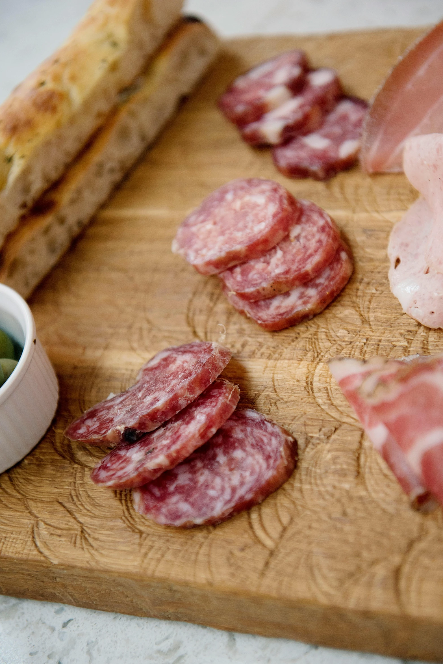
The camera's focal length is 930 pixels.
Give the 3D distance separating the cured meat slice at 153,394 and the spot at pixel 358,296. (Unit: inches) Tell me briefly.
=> approx 3.6 inches
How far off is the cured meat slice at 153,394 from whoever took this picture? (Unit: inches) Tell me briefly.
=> Close to 13.5 inches.
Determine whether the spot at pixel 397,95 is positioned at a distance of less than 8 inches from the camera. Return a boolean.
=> false
